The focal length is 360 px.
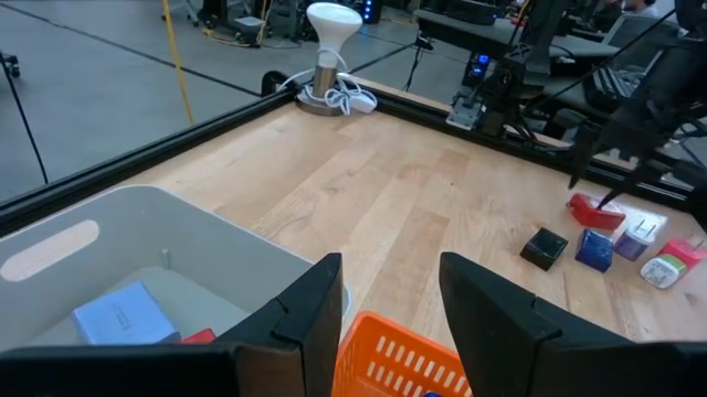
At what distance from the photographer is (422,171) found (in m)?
0.544

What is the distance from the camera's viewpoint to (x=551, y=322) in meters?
0.063

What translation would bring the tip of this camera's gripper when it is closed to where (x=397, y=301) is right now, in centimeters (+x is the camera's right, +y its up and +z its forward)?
(2.7, -7.3, 22.0)

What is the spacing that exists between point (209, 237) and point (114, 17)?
506.4 cm

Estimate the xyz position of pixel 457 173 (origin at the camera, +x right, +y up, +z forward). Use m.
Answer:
(0.159, 0.045, 0.561)

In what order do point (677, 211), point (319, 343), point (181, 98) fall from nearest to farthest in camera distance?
point (319, 343) → point (677, 211) → point (181, 98)

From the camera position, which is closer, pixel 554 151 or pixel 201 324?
pixel 201 324

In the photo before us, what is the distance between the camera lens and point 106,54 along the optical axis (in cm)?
303.9

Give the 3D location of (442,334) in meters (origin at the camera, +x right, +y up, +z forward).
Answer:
(0.074, -0.115, 0.309)

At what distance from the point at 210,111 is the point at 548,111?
2.227 m

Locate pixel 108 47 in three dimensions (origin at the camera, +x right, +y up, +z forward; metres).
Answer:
(-2.220, 1.387, 3.177)

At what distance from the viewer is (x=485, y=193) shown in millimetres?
524

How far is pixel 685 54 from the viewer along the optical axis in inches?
15.32

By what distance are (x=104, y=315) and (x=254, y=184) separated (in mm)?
229

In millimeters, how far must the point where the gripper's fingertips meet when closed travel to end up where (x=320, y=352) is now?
42

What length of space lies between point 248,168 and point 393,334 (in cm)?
31.2

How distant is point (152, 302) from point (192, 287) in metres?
0.052

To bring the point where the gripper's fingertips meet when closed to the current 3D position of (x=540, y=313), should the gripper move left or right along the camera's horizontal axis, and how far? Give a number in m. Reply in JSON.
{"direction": "right", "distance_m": 0.024}

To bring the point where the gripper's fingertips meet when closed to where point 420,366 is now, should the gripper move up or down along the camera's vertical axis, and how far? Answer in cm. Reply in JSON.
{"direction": "down", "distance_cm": 9.2}

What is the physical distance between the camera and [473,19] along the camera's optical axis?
1036mm

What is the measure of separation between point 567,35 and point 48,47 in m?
3.744

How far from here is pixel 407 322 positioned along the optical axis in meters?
0.313

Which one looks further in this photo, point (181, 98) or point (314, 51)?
point (314, 51)

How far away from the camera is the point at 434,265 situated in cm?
37.8

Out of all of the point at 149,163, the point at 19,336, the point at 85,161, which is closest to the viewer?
the point at 19,336

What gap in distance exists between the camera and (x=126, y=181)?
1.314ft

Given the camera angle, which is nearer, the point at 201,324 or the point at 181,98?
the point at 201,324
